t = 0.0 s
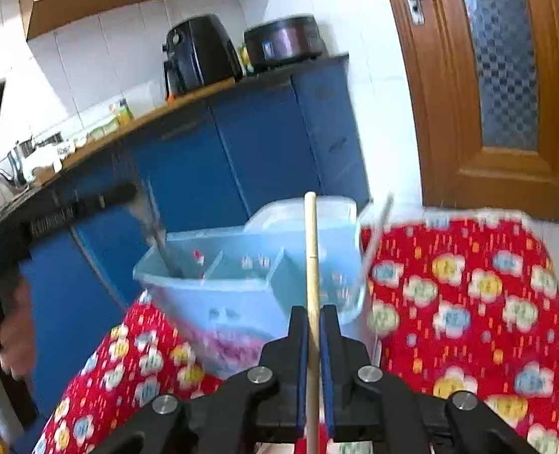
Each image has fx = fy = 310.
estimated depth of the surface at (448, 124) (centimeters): 109.2
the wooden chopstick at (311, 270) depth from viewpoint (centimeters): 12.2
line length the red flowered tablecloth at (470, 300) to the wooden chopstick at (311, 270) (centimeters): 24.0
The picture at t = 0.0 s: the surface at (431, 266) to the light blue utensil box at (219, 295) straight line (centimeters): 25.0
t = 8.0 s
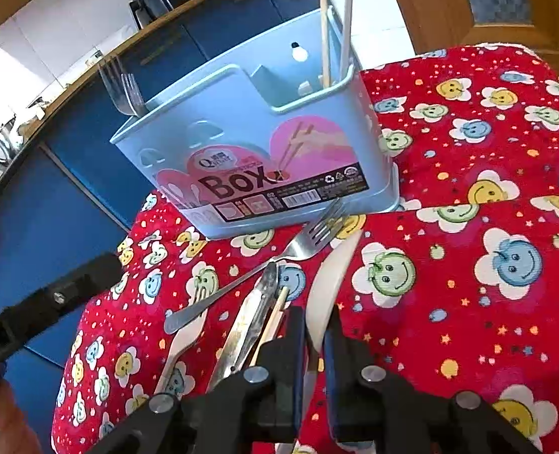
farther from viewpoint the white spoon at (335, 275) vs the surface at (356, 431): white spoon at (335, 275)
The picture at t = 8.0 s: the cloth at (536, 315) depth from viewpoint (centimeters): 10.7
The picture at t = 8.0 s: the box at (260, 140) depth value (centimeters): 18.1
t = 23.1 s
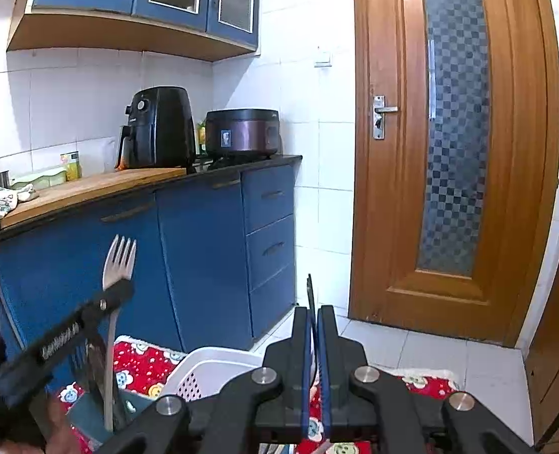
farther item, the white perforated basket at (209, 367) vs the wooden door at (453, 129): wooden door
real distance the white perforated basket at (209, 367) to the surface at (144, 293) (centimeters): 49.6
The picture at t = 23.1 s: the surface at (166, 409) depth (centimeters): 6.4
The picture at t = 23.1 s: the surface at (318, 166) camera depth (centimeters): 136.2
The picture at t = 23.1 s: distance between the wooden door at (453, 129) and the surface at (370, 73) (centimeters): 40.3
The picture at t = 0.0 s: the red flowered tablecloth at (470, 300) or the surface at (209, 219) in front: red flowered tablecloth at (470, 300)
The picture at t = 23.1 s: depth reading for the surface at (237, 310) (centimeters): 115.7
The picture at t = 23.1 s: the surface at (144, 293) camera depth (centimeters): 76.7
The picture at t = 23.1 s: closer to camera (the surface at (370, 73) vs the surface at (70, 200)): surface at (70, 200)
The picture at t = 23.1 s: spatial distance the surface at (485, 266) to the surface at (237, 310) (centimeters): 103.2
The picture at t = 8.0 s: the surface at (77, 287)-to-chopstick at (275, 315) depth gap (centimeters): 6.1
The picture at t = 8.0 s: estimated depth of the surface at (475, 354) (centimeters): 11.6
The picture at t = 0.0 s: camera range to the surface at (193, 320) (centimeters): 23.6
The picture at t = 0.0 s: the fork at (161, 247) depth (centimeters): 27.9
